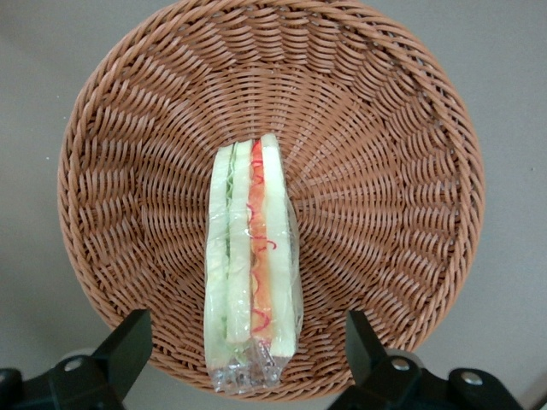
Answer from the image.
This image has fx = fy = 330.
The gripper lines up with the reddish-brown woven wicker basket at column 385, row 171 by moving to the right.
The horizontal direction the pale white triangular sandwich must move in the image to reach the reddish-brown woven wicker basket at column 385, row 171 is right.
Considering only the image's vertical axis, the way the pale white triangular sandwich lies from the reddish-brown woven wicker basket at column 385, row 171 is down.
